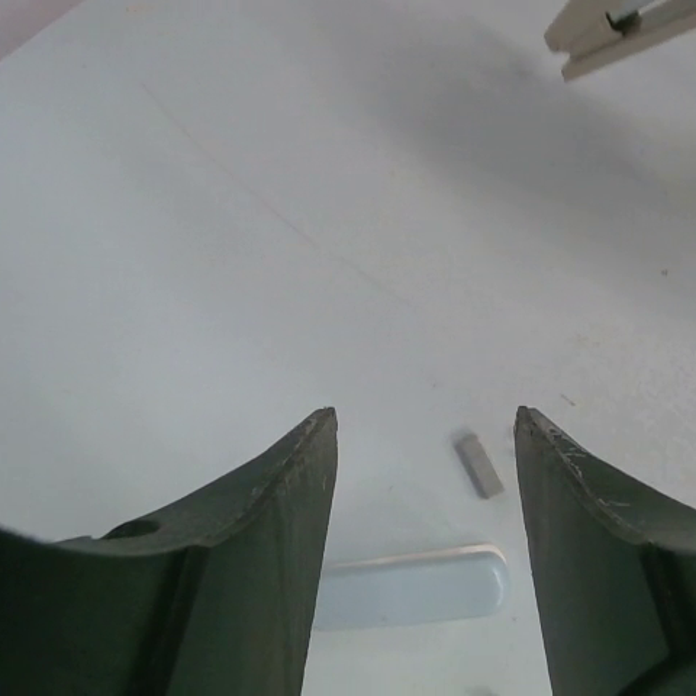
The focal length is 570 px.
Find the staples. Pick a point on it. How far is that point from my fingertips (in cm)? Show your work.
Where the fingertips would meet: at (422, 420), depth ≈ 14.9 cm
Staples: at (477, 464), depth ≈ 32.9 cm
Ahead = object depth − fingertip depth = 32.9 − 14.9 = 18.0 cm
Right of the fingertips ≈ 3.0 cm
Down from the fingertips ≈ 4.7 cm
Distance = √(ahead² + right² + down²) = √(18.0² + 3.0² + 4.7²) = 18.8 cm
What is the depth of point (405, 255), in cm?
36.4
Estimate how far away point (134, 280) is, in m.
0.364
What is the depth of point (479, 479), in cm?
32.7
